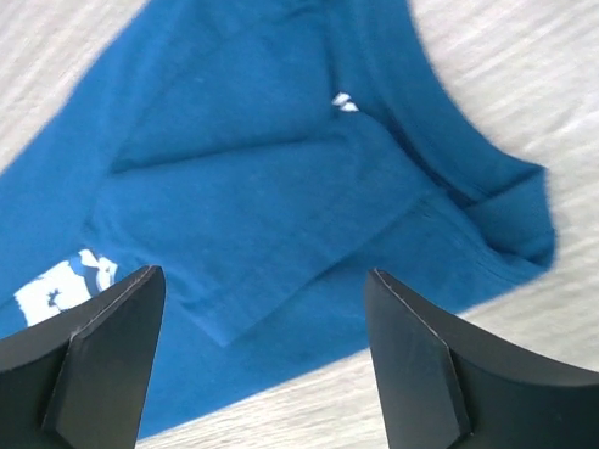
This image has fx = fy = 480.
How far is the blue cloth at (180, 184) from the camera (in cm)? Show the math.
Physical size ≈ 23.3 cm
Edges: (120, 35), (263, 389)
Size in the image = √((263 − 120)² + (389 − 35)²) = 382 px
Distance = focal length × physical size / size in the image = 480 × 23.3 / 382 = 29.3 cm
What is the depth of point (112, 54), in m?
0.298
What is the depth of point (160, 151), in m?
0.292
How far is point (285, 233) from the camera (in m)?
0.260
